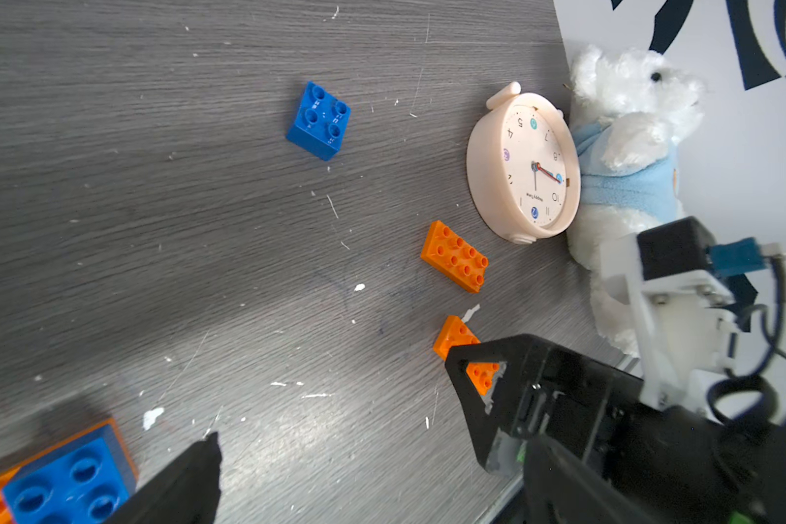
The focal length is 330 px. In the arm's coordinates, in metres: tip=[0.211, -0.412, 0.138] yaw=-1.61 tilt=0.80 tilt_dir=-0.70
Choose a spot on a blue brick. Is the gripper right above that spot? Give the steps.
Blue brick: at (317, 130)
Spot straight below the gripper: (257, 390)
Error right in the picture ≈ 0.025 m
Error up in the picture ≈ 0.149 m
Picture right, in the arm's axes = (cos(yaw), sin(yaw)) = (cos(-1.61), sin(-1.61)) = (-0.039, -0.999)
Picture up, in the arm's axes = (-sin(yaw), cos(yaw)) = (0.999, -0.039)
Move = error right · picture right + error up · picture up = 0.025 · (-0.039, -0.999) + 0.149 · (0.999, -0.039) = (0.148, -0.031) m
Target = tip + move = (0.211, -0.412) + (0.148, -0.031) = (0.359, -0.443) m
Length of the move = √(0.148² + (-0.031)²) = 0.151 m
Lined up (within 0.02 m)? 0.151 ≥ 0.02, so no
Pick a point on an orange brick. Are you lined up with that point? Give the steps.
Orange brick: at (449, 253)
Spot straight below the gripper: (257, 390)
Error right in the picture ≈ 0.147 m
Error up in the picture ≈ 0.089 m
Picture right, in the arm's axes = (cos(yaw), sin(yaw)) = (cos(-1.61), sin(-1.61)) = (-0.039, -0.999)
Picture up, in the arm's axes = (-sin(yaw), cos(yaw)) = (0.999, -0.039)
Move = error right · picture right + error up · picture up = 0.147 · (-0.039, -0.999) + 0.089 · (0.999, -0.039) = (0.083, -0.150) m
Target = tip + move = (0.211, -0.412) + (0.083, -0.150) = (0.294, -0.562) m
Length of the move = √(0.083² + (-0.150)²) = 0.171 m
Lined up (within 0.02 m)? 0.171 ≥ 0.02, so no
